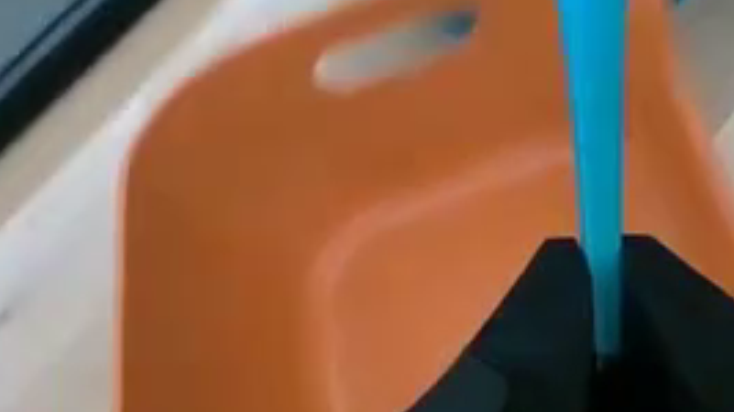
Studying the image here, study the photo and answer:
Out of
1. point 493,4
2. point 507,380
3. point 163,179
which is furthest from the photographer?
point 163,179

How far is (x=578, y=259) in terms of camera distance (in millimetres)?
97

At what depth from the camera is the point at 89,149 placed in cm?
36.9

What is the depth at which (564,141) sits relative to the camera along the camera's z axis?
269 millimetres

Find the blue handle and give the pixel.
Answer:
[592, 234]

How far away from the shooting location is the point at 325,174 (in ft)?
0.941

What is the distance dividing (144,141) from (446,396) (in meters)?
0.193

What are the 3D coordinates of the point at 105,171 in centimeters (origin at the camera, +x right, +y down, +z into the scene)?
(-9.8, -1.4, 35.9)

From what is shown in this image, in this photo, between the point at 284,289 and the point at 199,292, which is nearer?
the point at 199,292

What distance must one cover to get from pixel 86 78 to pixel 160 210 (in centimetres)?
16.0

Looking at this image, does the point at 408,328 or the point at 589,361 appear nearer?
the point at 589,361

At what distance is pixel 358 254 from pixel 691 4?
14.0cm

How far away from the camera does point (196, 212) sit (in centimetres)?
26.3

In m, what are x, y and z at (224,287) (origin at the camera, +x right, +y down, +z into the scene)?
(-0.040, 0.023, 0.269)

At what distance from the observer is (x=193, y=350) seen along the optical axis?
0.815 ft

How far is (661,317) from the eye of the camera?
0.080 m

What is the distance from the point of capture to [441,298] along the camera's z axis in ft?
0.891

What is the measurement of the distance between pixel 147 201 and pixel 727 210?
0.488ft
